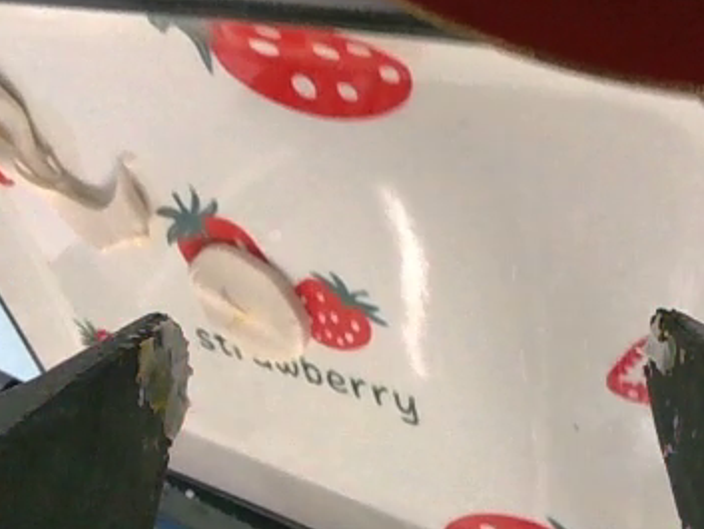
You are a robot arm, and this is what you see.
Give the depth of the surface at x=403, y=166 relative to the camera. Use centimeters. Number only.
=> 23.8
Answer this for the image: the surface at x=399, y=468 closer to the camera than the surface at x=561, y=446? Answer yes or no.
=> no
How much distance separates the camera from the surface at x=593, y=116, in centimeters? Number only.
=> 19.2
What distance separates the surface at x=543, y=508 from the camera, in centimeters? Number only.
=> 31.1
Distance of the surface at x=336, y=190 from camera < 60 centimeters? Answer yes or no.
=> yes
Where along the depth axis is the surface at x=567, y=302, counting from the camera, in centimeters? Number only.
=> 23.6
Give an estimate of the distance between the surface at x=593, y=116 and the surface at x=403, y=166. Use centimeters. Number only.
=> 6.1
